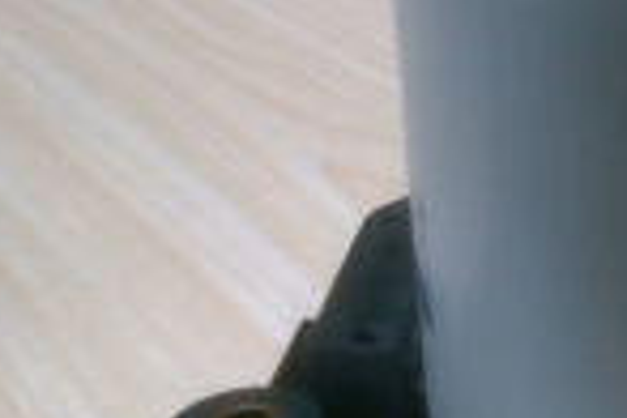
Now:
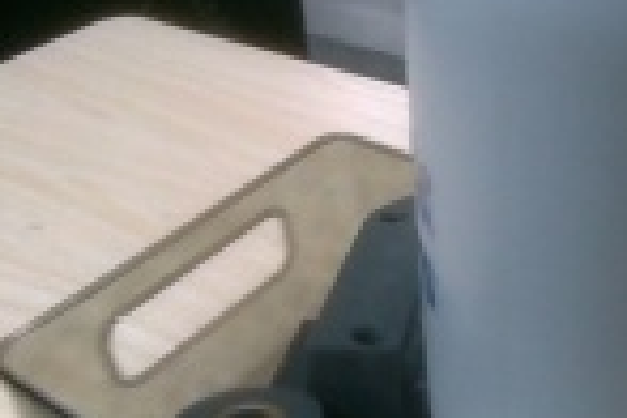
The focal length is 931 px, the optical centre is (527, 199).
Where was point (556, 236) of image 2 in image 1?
moved
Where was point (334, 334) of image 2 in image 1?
on the gripper
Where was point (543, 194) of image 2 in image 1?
moved
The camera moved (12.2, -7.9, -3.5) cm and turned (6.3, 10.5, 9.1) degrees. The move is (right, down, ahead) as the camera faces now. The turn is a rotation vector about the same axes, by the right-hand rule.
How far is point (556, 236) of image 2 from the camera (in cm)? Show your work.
Same point in image 1: it moved, so can't triangulate
Depth by eye ≈ 5.7 cm
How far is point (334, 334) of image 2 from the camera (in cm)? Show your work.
Same point in image 1: it moves with the camera, so can't triangulate
Depth by eye ≈ 7.5 cm
